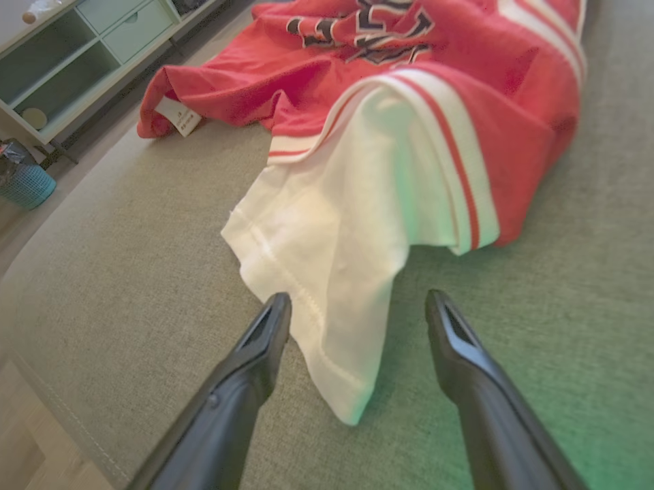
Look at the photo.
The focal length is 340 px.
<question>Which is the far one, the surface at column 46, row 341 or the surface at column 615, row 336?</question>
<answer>The surface at column 46, row 341</answer>
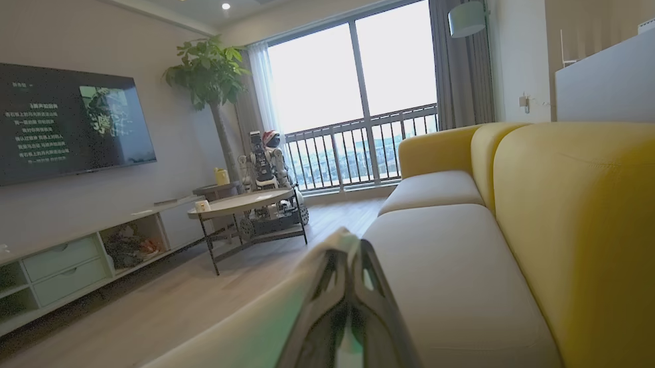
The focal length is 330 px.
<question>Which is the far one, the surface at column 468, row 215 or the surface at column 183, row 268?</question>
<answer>The surface at column 183, row 268</answer>
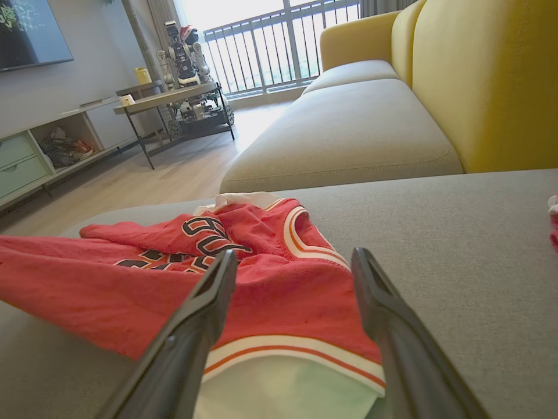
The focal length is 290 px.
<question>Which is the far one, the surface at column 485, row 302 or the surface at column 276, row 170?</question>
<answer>The surface at column 276, row 170</answer>
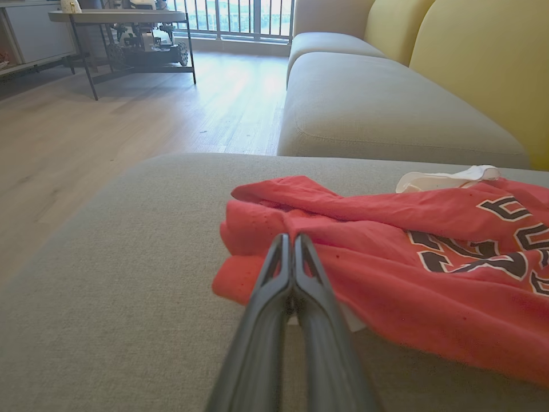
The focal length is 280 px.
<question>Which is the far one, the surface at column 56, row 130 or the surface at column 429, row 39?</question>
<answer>The surface at column 56, row 130</answer>
